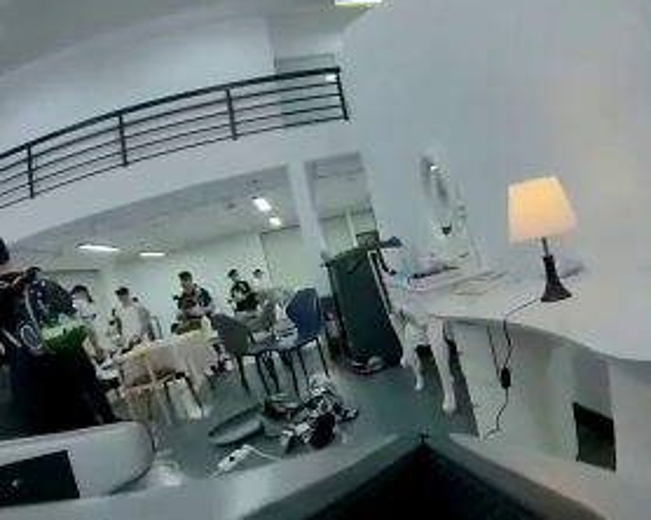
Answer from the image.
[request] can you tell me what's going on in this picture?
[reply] it's a big white room with an upper balcony, a lit lamp on a white table at the right, chairs and clutter on the floor, and several people gathered around tables in the back left.
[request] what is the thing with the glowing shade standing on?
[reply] it's standing on the white table on the right.
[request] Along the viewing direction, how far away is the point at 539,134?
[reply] 1.24 m
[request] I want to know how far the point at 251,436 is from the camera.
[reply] 2.34 m
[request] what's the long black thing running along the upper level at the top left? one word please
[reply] railing
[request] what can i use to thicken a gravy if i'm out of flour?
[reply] cornstarch mixed with cold water
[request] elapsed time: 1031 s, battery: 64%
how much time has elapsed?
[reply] 1031 seconds have elapsed.
